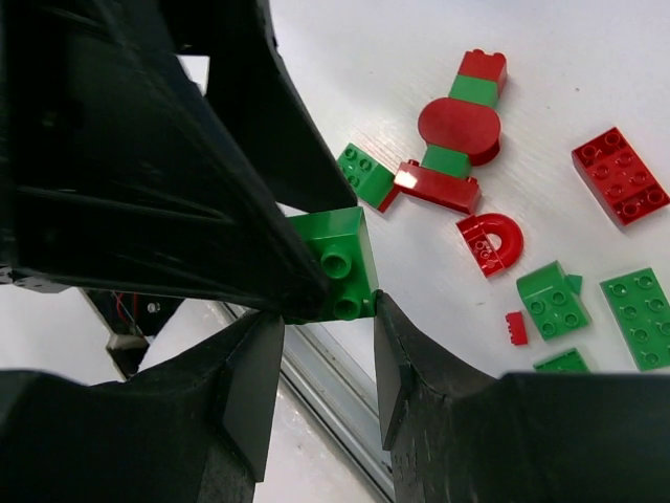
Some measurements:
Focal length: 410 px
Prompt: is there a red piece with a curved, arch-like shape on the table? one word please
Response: yes

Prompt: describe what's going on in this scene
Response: black gripper fingers fill much of the view, with a green toy brick between them. red and green building blocks are scattered on a white surface, some of them joined in a line. a metal rail runs along the surface below, and a dark device with some wires is off to the left.

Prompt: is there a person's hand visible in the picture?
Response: no, no hand in view

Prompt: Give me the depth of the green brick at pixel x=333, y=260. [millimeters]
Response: The camera is 124 millimetres from the green brick at pixel x=333, y=260.

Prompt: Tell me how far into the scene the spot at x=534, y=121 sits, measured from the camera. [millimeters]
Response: 319 millimetres from the camera.

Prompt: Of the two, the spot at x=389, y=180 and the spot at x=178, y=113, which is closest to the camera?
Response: The spot at x=178, y=113 is closer.

